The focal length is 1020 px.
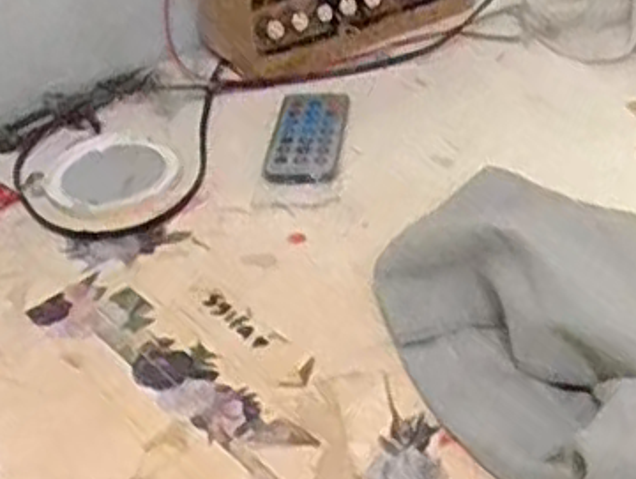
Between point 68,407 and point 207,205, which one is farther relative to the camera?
point 207,205

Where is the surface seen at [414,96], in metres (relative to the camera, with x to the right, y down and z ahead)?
(0.058, -0.086, 0.609)

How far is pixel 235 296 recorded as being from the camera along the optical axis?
1.588ft

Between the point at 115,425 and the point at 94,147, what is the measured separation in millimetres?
212

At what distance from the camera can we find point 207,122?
59.8cm

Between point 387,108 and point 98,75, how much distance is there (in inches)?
7.33

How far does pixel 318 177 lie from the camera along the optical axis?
54.6 cm

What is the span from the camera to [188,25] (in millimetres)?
658

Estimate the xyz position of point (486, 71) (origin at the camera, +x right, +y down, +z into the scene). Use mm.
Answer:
(105, -104, 628)

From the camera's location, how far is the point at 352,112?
0.590 metres

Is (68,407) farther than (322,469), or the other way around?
(68,407)

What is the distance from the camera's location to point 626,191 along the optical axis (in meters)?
0.519

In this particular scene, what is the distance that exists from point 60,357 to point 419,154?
0.714 ft

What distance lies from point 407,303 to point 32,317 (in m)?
0.178

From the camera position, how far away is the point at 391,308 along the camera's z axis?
0.452 meters

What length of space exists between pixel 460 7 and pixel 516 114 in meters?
0.124

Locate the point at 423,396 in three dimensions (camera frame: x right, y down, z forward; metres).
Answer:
(0.043, 0.064, 0.422)

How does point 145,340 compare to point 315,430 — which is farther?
point 145,340

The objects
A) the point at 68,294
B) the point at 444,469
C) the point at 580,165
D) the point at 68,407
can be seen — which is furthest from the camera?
the point at 580,165

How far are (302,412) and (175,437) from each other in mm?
52

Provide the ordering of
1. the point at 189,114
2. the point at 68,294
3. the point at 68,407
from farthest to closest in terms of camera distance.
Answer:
the point at 189,114, the point at 68,294, the point at 68,407

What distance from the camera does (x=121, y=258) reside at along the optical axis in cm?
51.0

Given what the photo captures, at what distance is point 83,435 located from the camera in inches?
16.71
